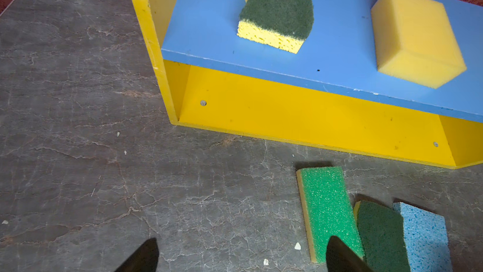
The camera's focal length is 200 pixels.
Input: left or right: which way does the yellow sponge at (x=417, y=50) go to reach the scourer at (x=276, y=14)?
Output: left
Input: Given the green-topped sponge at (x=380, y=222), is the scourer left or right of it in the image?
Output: left
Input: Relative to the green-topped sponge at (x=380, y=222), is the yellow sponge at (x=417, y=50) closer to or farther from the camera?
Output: closer
